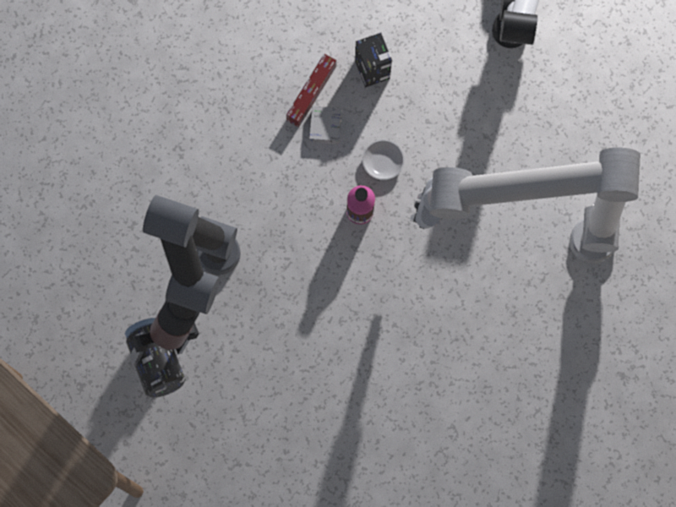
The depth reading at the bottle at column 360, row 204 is 3.3 meters.
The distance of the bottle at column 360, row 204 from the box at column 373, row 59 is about 0.3 meters.
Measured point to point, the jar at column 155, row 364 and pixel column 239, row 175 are 0.6 meters apart.
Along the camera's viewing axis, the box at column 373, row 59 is 3.4 meters out.
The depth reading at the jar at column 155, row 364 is 3.0 meters.
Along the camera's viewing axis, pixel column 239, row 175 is 3.4 meters out.
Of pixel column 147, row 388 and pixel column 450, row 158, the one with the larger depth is pixel column 450, row 158.
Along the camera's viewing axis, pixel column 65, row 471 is 2.8 meters out.
